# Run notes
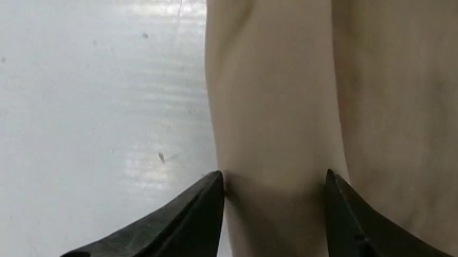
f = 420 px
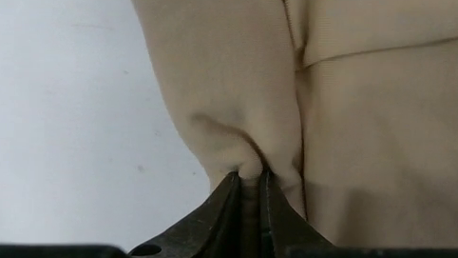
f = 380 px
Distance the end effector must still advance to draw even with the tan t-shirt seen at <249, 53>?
about 2.4 centimetres
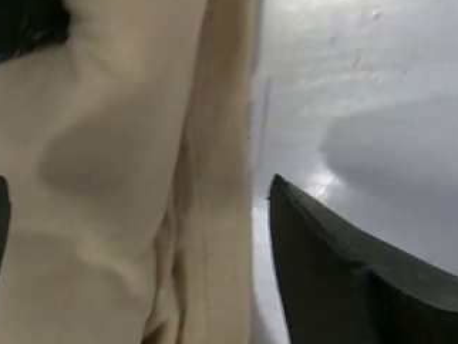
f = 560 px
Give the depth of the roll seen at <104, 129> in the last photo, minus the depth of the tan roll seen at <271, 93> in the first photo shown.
2.6 centimetres
